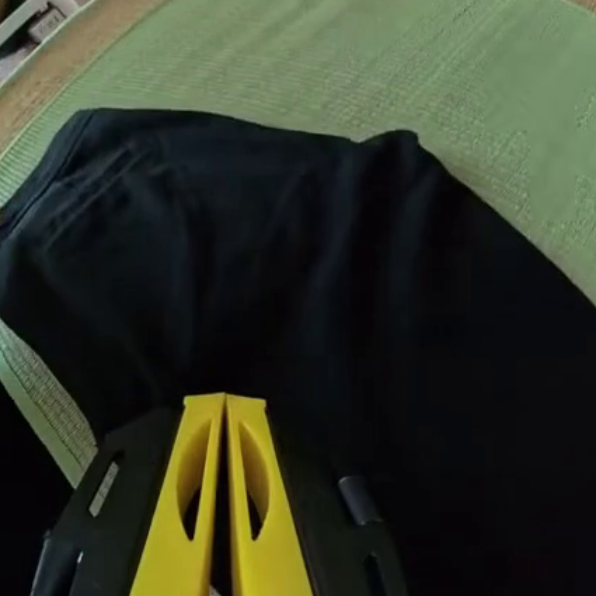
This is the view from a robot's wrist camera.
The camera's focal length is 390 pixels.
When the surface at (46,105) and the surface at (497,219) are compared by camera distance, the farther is the surface at (46,105).
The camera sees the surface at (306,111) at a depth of 349 mm.
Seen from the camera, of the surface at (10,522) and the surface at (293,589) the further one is the surface at (10,522).
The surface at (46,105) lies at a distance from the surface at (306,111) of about 420 mm.
